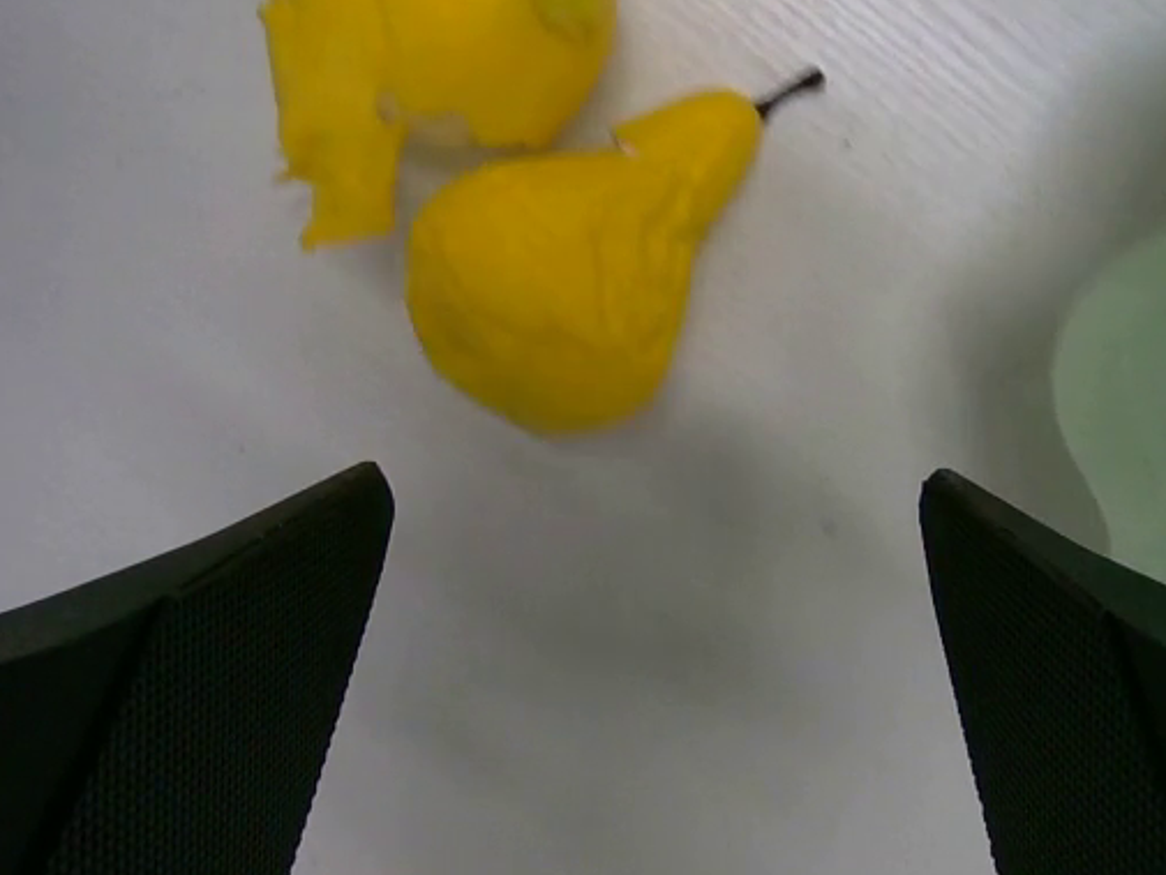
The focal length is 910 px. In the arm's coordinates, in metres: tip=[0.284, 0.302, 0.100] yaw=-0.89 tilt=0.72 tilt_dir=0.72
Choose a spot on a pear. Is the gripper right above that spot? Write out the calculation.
Pear: at (548, 259)
Spot straight below the gripper: (676, 396)
Offset right in the picture ≈ -0.021 m
Offset up in the picture ≈ 0.035 m
Picture right, in the arm's axes = (cos(yaw), sin(yaw)) = (cos(-0.89), sin(-0.89)) = (0.629, -0.777)
Picture up, in the arm's axes = (-sin(yaw), cos(yaw)) = (0.777, 0.629)
Move = offset right × picture right + offset up × picture up = -0.021 × (0.629, -0.777) + 0.035 × (0.777, 0.629) = (0.014, 0.038) m
New position = tip + move = (0.284, 0.302) + (0.014, 0.038) = (0.298, 0.340) m
Distance to move = √(0.014² + 0.038²) = 0.040 m
Lined up (within 0.02 m)? 0.040 ≥ 0.02, so no
